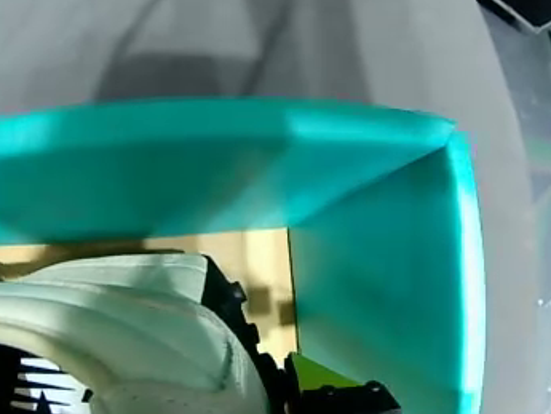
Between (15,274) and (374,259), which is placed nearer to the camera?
(374,259)

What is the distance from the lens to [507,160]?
283mm

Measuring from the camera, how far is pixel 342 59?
240 millimetres

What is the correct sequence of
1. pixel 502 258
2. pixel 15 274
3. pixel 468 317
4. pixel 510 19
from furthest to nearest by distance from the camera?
pixel 510 19 → pixel 502 258 → pixel 15 274 → pixel 468 317

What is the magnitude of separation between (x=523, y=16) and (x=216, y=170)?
270.3 cm

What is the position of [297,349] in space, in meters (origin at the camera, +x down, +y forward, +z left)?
(0.087, 0.196, -0.014)

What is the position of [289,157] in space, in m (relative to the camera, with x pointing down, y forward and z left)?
(-0.012, 0.078, -0.003)

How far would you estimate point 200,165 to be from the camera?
7.7 cm

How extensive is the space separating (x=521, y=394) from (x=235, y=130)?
16.03 inches

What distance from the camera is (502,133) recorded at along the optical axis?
28.7cm

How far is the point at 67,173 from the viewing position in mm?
67

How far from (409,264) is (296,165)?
4.5 centimetres

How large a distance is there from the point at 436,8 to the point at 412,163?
314 mm

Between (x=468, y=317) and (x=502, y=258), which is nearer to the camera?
(x=468, y=317)

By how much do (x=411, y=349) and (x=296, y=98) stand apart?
0.180 meters

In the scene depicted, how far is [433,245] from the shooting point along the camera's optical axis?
0.083 metres

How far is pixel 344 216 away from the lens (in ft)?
0.434

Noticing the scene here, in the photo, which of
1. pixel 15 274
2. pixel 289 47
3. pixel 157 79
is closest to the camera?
pixel 15 274

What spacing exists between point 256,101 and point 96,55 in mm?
193

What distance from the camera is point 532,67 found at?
159.8 centimetres

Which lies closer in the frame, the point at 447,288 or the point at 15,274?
the point at 447,288

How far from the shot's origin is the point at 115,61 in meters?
0.194

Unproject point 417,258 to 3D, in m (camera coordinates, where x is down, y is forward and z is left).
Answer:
(0.014, 0.090, -0.040)
